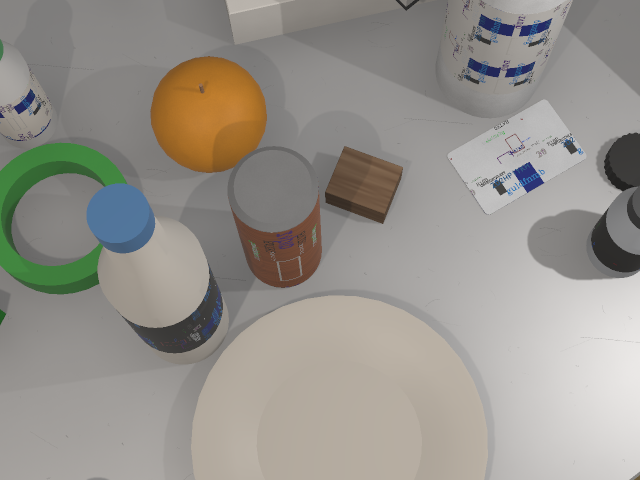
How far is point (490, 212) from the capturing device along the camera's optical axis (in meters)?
0.74

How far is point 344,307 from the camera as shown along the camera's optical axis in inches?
27.62

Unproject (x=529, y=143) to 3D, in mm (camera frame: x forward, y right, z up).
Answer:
(752, 150, 69)

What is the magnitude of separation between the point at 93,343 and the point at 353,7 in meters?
0.30

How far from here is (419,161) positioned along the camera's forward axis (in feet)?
2.46

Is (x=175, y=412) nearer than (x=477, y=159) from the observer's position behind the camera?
Yes

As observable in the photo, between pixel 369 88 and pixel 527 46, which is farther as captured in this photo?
pixel 369 88

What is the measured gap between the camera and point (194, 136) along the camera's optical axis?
0.69 meters

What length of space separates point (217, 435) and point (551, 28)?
1.094 feet

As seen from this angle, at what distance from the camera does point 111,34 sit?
0.78m

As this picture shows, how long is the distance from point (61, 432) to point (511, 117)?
0.38 meters

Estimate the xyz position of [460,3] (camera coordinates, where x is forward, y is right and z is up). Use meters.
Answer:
(0.646, 0.087, 0.146)

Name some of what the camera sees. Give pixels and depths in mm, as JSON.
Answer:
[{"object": "bottle", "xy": [157, 276], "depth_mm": 549}]

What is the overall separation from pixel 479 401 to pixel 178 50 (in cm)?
33.7

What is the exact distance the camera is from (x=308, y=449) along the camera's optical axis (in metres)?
0.69

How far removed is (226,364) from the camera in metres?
0.69

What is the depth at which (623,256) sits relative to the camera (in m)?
0.68

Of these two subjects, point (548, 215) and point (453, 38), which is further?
point (548, 215)
